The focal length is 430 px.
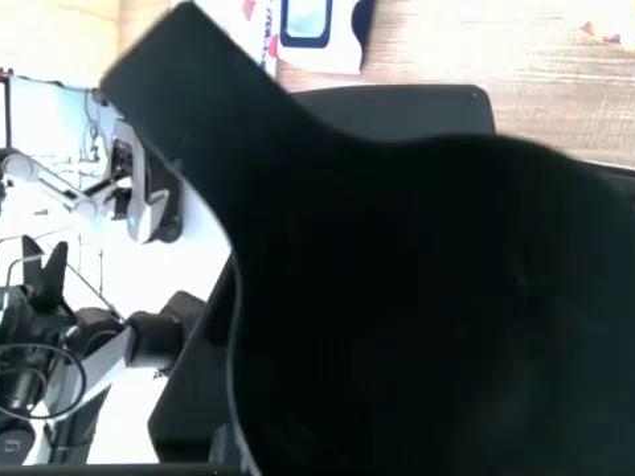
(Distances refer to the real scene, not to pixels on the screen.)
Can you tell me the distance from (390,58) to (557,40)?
16.9 cm

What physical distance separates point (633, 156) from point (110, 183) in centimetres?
231.3

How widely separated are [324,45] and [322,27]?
0.81 inches

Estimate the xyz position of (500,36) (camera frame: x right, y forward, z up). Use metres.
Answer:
(0.166, 0.391, 0.183)

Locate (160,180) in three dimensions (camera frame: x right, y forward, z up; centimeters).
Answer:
(-77.9, 211.7, 28.6)

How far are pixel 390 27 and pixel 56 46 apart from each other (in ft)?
2.642

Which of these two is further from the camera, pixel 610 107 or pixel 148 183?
pixel 148 183

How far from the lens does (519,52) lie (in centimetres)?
38.1

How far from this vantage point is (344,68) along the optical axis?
0.473 m

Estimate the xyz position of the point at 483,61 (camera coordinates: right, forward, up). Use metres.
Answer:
(0.155, 0.403, 0.166)

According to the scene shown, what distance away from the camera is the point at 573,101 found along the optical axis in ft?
1.162

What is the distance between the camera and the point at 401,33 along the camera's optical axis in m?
0.462

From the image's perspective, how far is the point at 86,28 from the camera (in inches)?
37.04

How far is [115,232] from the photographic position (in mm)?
2796

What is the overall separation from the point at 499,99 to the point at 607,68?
0.278 feet

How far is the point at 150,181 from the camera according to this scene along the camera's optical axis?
6.846ft

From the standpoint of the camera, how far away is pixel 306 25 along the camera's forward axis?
1.574 ft

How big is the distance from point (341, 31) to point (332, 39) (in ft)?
0.043

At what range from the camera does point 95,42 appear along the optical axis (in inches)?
37.91
